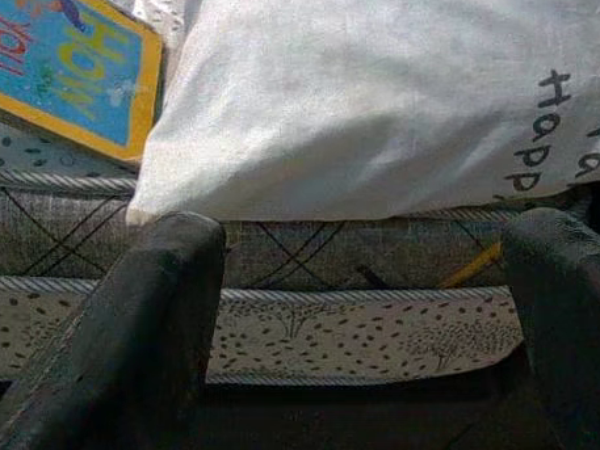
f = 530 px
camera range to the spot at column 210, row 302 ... 9.5cm
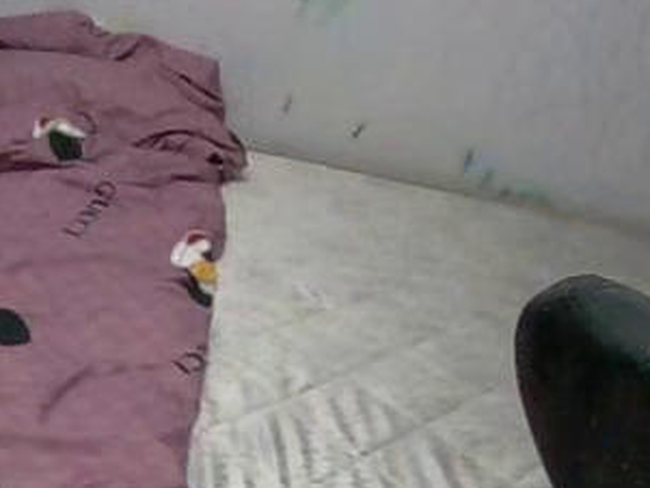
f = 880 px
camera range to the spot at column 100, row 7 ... 130.0cm
